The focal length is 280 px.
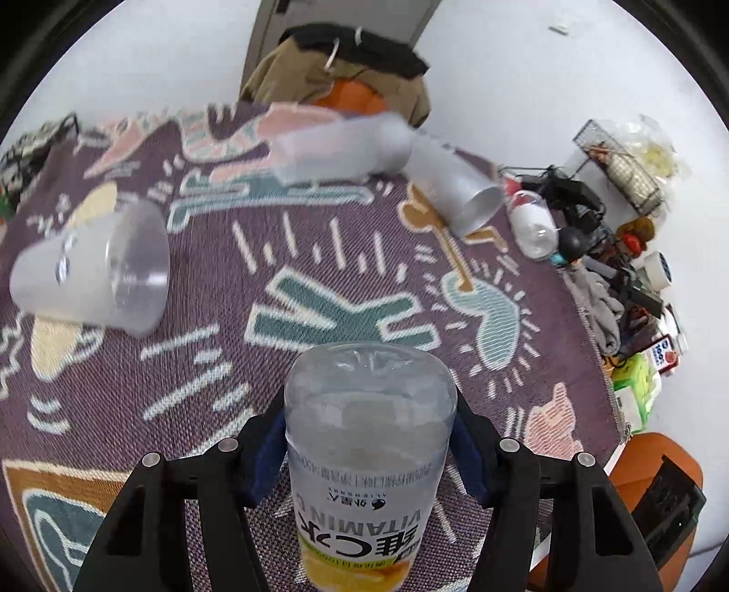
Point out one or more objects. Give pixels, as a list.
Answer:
- clear glass (531, 223)

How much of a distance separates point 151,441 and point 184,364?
6.0cm

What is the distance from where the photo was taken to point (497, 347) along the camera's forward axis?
26.8cm

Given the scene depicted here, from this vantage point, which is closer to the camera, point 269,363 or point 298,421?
point 298,421

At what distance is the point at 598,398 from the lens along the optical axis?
29.5 centimetres

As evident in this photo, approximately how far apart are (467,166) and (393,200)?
0.333 feet

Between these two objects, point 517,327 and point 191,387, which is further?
point 517,327

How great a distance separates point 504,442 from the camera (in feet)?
0.24

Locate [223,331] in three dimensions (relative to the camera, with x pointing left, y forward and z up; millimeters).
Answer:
(103, 182, -11)

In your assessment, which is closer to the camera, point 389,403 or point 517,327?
point 389,403

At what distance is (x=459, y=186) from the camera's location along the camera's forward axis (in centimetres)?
27.9

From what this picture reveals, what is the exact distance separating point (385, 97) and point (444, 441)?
3.286 ft

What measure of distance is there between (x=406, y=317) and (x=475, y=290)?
0.11 metres

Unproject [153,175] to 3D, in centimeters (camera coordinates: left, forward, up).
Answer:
(24.5, 22.1, 16.3)

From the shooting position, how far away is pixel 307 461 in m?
0.08

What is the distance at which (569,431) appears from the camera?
0.25 meters

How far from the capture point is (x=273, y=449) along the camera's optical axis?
81 millimetres

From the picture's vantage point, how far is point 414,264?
0.28 meters
